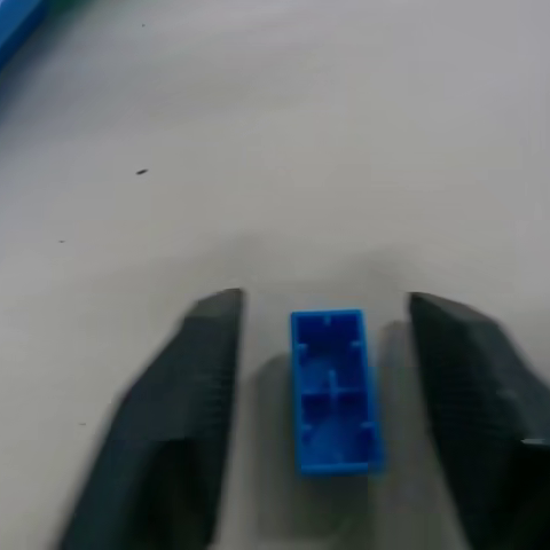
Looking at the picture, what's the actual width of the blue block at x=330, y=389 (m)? 0.016 m
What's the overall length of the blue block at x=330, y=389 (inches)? 1.3 in
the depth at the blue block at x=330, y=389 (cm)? 9.5 cm
